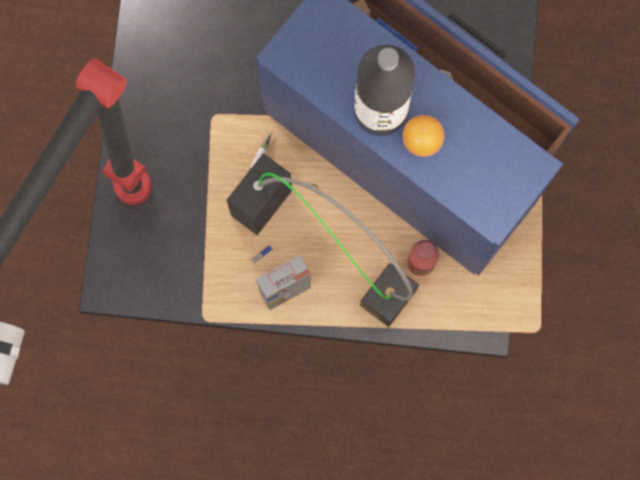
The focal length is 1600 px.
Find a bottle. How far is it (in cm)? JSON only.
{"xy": [383, 89], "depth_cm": 240.9}
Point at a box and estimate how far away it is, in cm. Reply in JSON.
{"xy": [284, 282], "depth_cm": 277.9}
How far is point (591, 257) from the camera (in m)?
3.81
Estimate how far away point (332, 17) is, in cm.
269.2
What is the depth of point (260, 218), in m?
2.87
